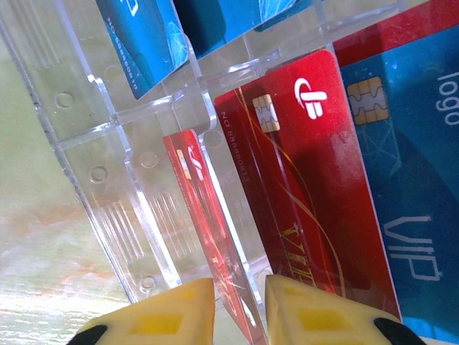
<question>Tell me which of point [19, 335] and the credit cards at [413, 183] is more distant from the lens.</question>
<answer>point [19, 335]</answer>
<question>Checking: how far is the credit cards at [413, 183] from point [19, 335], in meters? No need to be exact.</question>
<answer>0.18 m</answer>
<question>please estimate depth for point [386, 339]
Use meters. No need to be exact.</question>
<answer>0.06 m</answer>
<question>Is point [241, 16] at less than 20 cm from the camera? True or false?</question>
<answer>true</answer>
